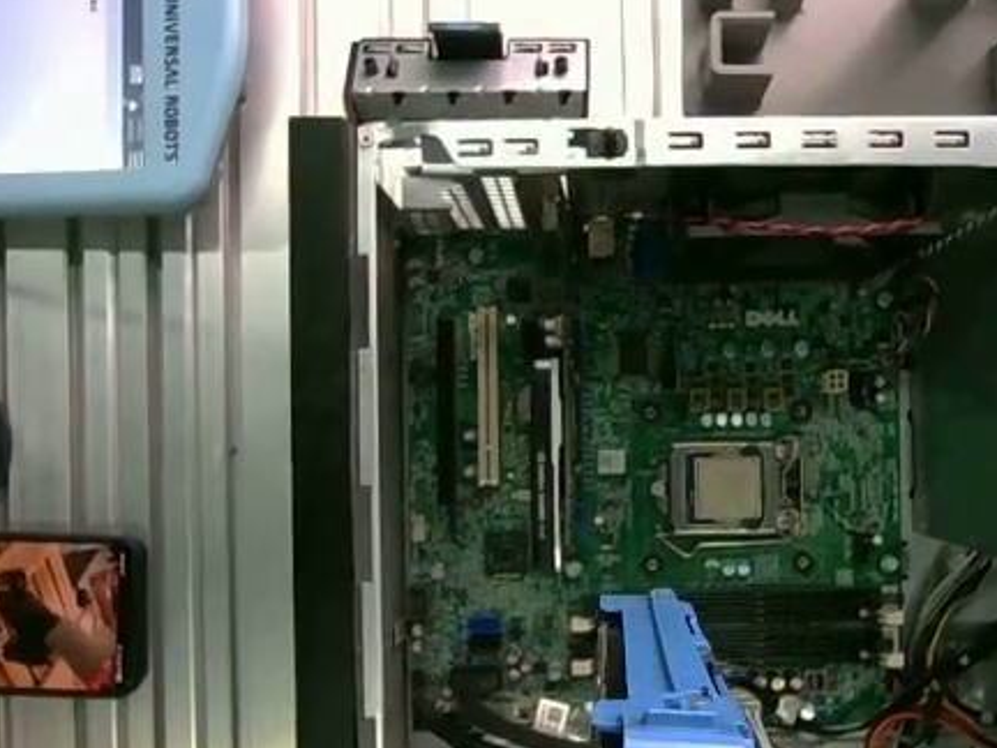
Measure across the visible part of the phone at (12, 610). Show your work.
Physical span: about 8.0 cm
Opposite edges: (12, 532), (12, 693)
Span in the image = 693 - 532 = 161 px
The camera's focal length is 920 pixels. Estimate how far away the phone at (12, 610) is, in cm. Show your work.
Distance = focal length * physical span / span in the image = 920 * 8.0 / 161 = 45.7 cm
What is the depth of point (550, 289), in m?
0.45
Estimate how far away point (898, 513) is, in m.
0.45
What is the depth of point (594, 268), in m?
0.45
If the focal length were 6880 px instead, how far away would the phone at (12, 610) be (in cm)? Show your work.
Distance = focal length * physical span / span in the image = 6880 * 8.0 / 161 = 341.9 cm
